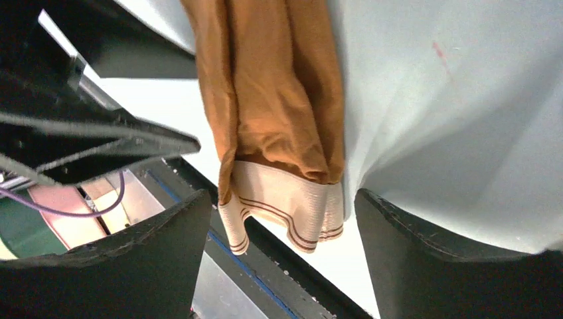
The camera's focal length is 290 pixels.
What's the depth to the spot at (82, 163)? Its depth is about 16.2cm.
Given the spot at (38, 134) and the spot at (48, 109), return the one closer to the camera. The closer one is the spot at (48, 109).
What's the z-distance of the spot at (301, 161) from the camera? Looks like 13.2cm.
How far is the spot at (174, 30) from me, looking through this camera? 20.4cm from the camera.
I want to know how far the spot at (263, 248) is from the camera. Roughly 26.7cm from the viewpoint.
For this image, determine the depth of the spot at (115, 127). That's 13.7cm.
